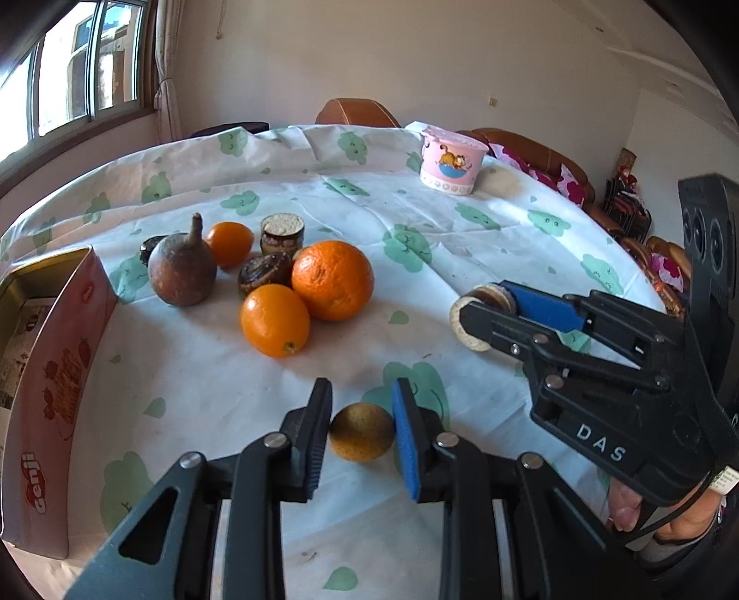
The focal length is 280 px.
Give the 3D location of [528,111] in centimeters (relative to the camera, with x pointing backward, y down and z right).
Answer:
(-194.8, -210.6, 172.1)

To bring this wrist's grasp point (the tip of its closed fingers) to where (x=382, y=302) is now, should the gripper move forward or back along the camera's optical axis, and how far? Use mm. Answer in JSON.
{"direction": "forward", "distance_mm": 54}

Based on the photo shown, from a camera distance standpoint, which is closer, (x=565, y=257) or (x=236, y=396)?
(x=236, y=396)

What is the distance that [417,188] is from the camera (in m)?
0.36

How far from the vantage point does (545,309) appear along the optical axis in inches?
5.28

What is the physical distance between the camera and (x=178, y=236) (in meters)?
0.14

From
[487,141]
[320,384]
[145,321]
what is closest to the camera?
[320,384]

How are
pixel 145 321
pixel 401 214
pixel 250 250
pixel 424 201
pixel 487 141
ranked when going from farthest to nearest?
pixel 487 141, pixel 424 201, pixel 401 214, pixel 250 250, pixel 145 321

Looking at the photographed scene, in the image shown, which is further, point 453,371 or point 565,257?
point 565,257

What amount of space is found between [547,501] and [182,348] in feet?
0.58

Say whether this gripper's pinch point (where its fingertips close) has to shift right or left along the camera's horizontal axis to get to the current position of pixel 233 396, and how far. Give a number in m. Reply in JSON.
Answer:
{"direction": "left", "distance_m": 0.063}

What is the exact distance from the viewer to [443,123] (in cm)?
205.7

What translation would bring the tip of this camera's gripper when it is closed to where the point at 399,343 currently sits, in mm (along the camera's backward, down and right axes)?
(-32, -19, 22)

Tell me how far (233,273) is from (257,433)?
121mm

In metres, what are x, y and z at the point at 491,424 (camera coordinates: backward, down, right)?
(-0.130, 0.057, 0.069)

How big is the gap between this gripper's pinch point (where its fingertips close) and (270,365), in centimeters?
4.9

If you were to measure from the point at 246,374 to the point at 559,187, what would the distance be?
3000 millimetres

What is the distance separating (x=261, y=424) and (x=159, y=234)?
8.73 inches

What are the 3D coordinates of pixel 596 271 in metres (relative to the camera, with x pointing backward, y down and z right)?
(-0.265, -0.056, 0.299)

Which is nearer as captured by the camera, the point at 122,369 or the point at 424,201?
the point at 122,369

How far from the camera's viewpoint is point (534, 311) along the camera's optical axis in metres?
0.14

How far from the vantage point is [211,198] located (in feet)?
0.89

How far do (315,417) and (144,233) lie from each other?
265mm

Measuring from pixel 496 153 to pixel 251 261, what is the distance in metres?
2.46

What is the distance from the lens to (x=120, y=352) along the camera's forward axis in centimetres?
12.5

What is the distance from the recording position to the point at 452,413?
0.13 metres

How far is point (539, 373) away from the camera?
0.09 m
